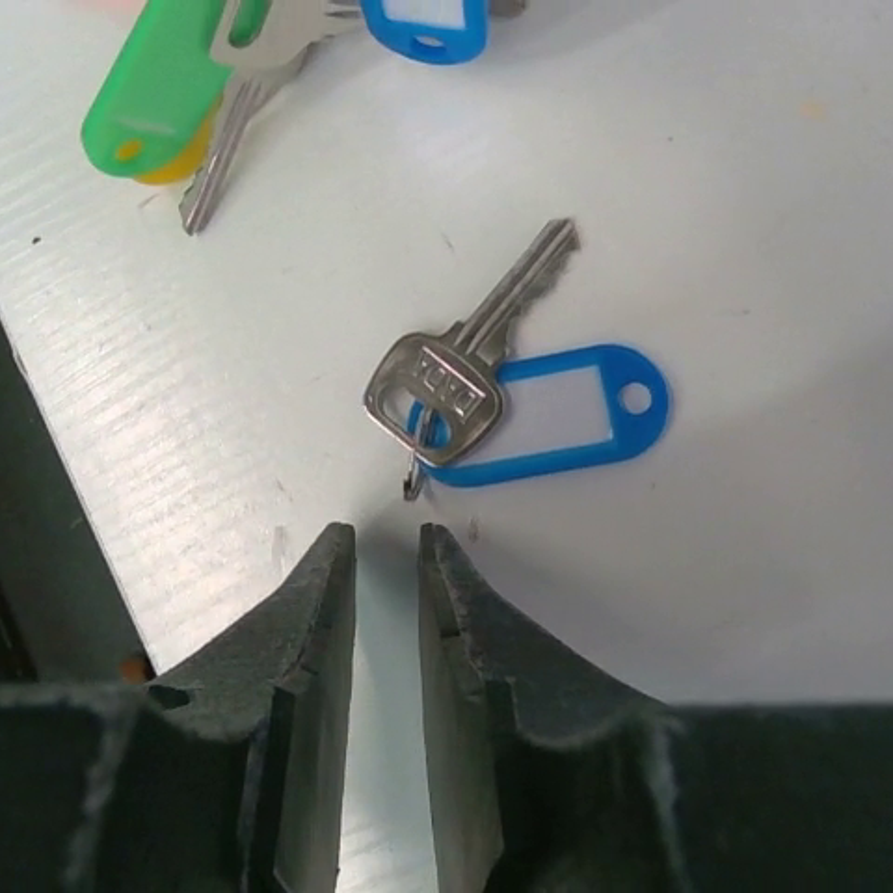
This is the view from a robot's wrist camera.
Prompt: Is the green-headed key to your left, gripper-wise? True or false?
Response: True.

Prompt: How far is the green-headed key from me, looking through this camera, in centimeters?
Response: 13.8 cm.

